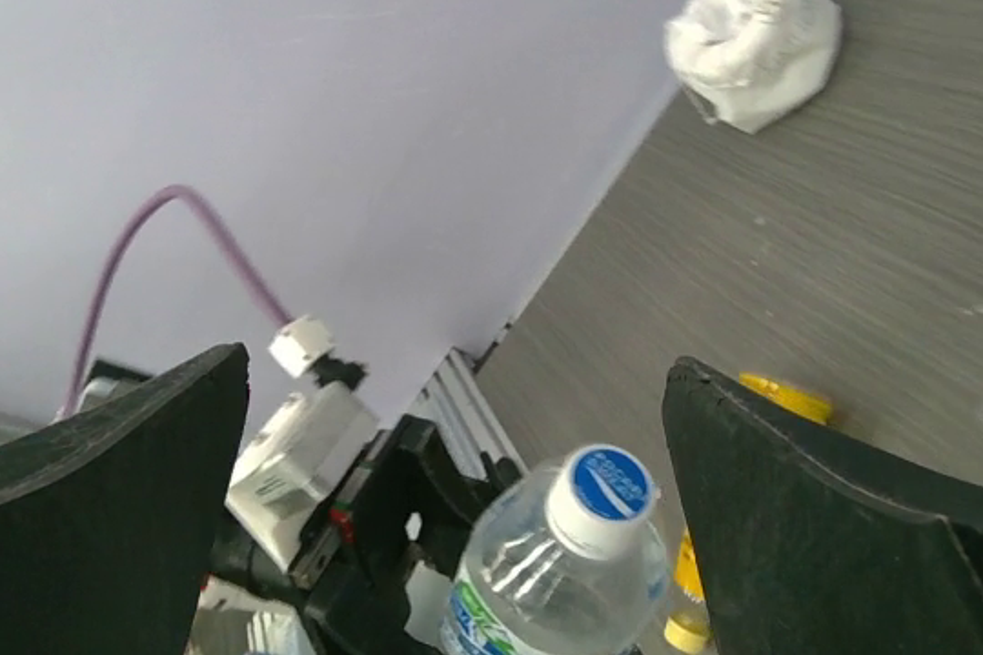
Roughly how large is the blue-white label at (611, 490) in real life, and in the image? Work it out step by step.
Real size ≈ 2.3 cm
Edge pixels: (611, 448), (611, 519)
Size in pixels = 519 − 448 = 71 px
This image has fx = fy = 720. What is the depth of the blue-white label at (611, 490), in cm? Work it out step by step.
Distance from the camera = focal length × real size / size in pixels = 720 × 2.3 / 71 = 23.3 cm
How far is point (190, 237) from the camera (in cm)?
79.3
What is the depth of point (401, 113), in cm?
80.7
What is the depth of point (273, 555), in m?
0.278
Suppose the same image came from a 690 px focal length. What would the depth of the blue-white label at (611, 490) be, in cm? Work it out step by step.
Distance from the camera = focal length × real size / size in pixels = 690 × 2.3 / 71 = 22.4 cm
